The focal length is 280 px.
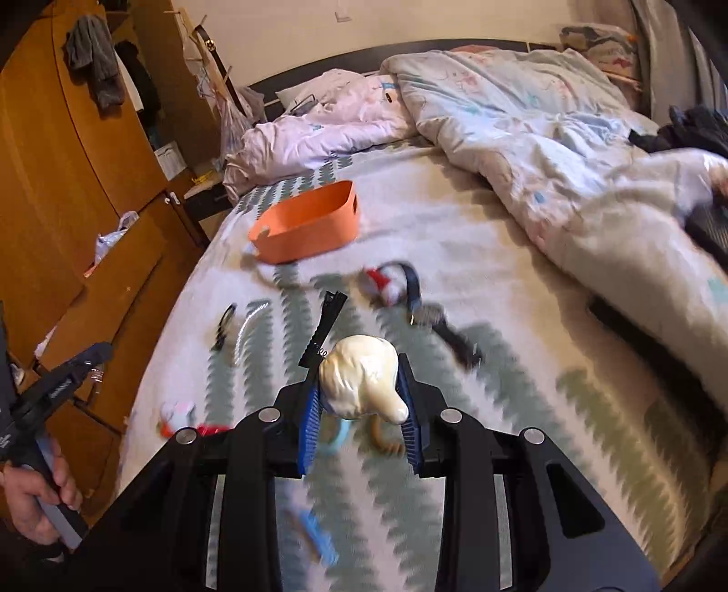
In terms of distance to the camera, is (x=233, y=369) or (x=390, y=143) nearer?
(x=233, y=369)

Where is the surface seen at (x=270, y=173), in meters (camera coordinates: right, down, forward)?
(-0.298, -0.397, 0.849)

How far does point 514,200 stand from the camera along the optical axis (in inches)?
14.85

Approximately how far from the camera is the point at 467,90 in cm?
78.6

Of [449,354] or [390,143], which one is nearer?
[449,354]

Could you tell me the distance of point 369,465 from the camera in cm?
20.8

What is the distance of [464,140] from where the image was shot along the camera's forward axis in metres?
0.568

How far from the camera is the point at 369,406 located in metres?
0.093

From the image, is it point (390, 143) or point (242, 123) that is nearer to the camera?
point (390, 143)

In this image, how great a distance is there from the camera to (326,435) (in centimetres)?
24.6

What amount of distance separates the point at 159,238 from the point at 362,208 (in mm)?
1036

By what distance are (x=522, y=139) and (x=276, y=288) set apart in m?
0.523

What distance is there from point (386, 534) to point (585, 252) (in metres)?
0.347

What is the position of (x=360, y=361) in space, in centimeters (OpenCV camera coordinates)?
(0.0, 2.5, 10.0)

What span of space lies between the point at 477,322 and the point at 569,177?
28.5 centimetres

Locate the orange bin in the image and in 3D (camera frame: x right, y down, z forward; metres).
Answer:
(306,228), at (-0.084, -0.101, 0.432)

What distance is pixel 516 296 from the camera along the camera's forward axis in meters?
0.299

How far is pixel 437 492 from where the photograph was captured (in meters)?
0.175
